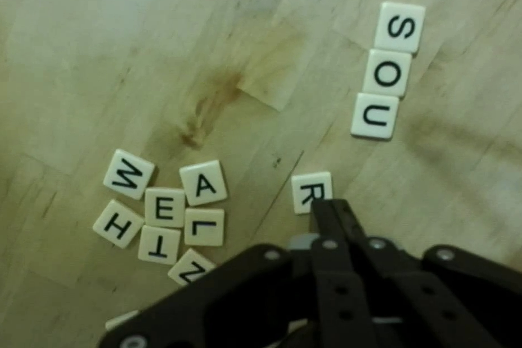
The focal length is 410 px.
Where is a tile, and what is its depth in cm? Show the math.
Location: (201, 175)
Edge pixels: (184, 187), (223, 178)
Size in the image = √((223 − 184)² + (187 − 178)²) = 40 px
Physical size ≈ 1.9 cm
Depth = focal length × physical size / size in the image = 410 × 1.9 / 40 = 19.5 cm
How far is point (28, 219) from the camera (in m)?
0.198
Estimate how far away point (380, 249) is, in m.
0.125
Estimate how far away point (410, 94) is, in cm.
18.5
